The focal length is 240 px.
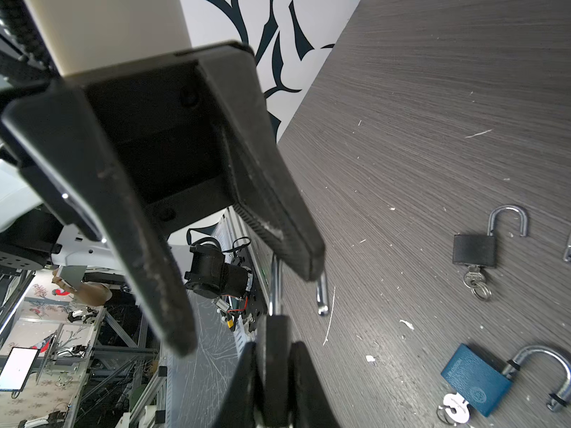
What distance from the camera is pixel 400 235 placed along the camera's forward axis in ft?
1.017

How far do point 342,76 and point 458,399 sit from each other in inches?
20.67

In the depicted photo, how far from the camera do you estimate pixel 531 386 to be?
0.630 feet

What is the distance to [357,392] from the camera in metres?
0.286

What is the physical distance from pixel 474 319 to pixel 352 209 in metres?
0.196

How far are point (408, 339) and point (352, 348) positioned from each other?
0.073 m

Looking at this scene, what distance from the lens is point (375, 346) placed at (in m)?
0.288

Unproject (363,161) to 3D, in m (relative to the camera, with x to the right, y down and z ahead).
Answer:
(0.126, -0.079, 0.397)

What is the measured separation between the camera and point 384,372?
27.2cm

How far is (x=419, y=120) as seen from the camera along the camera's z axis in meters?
0.345

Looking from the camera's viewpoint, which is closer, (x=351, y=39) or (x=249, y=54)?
(x=249, y=54)

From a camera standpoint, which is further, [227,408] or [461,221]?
[461,221]

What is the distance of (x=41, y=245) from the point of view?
318 mm

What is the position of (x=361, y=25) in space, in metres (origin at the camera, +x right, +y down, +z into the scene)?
(0.161, -0.378, 0.527)

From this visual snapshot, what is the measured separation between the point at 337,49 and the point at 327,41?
0.093m

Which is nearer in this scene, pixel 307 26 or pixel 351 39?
pixel 351 39

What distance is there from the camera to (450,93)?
0.321 meters
